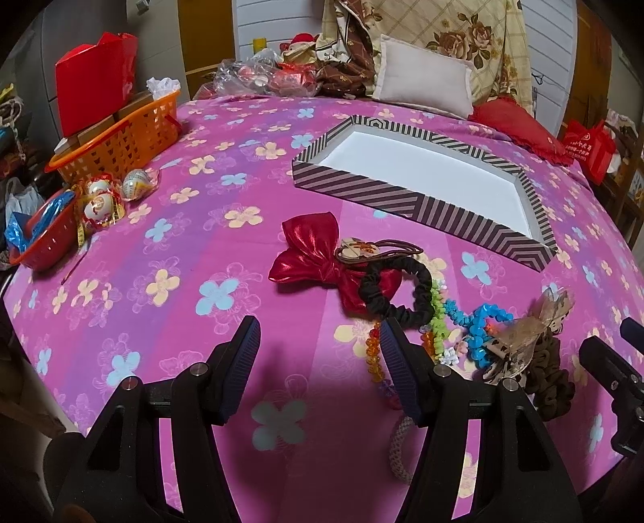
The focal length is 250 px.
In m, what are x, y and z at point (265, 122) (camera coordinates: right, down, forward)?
(-0.117, -0.312, 0.477)

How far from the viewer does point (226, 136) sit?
436 mm

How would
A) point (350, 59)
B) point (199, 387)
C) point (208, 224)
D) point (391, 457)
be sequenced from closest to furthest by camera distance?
point (199, 387), point (391, 457), point (208, 224), point (350, 59)

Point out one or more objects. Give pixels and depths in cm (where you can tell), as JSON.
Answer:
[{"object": "shallow striped box", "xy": [354, 189], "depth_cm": 25.9}, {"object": "red shiny bow", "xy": [310, 250], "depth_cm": 20.0}, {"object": "orange basket", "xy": [121, 141], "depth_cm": 29.2}, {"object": "brown scrunchie", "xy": [548, 370]}, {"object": "black scrunchie", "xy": [403, 290], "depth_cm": 19.8}, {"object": "red bowl", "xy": [44, 237]}]

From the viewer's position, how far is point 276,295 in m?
0.197

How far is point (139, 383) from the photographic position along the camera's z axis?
0.062 meters

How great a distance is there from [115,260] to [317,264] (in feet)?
0.798

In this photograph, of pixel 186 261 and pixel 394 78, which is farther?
pixel 394 78

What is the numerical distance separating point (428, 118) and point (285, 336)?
2.094 feet

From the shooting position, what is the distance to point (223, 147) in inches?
15.66

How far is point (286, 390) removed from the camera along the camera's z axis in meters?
0.148

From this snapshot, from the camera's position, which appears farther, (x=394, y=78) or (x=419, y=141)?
(x=394, y=78)

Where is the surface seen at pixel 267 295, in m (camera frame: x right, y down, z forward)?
(-0.041, 0.025, 0.197)

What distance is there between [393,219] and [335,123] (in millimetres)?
326

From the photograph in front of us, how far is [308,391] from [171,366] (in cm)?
10.6

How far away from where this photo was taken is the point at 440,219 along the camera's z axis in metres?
0.234

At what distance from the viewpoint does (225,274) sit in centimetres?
21.0

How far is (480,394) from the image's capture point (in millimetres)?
63
